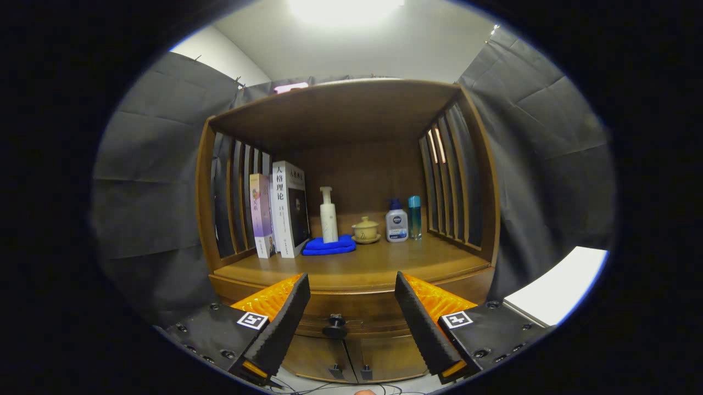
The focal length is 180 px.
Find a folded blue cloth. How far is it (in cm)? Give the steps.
Location: (329, 245)
Edges: (303, 248), (355, 242)
Size in pixels = √((355 − 303)² + (248 − 242)²) = 52 px
Actual size ≈ 13.0 cm
Depth = focal length × actual size / size in pixels = 180 × 13.0 / 52 = 45.0 cm
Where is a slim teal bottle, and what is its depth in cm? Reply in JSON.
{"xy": [414, 216], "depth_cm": 49.8}
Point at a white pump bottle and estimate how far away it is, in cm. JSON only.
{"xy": [328, 216], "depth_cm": 49.0}
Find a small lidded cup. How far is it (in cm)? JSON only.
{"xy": [366, 230], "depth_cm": 48.9}
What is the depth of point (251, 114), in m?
0.30
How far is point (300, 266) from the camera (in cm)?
34.6
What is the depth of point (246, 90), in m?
0.97
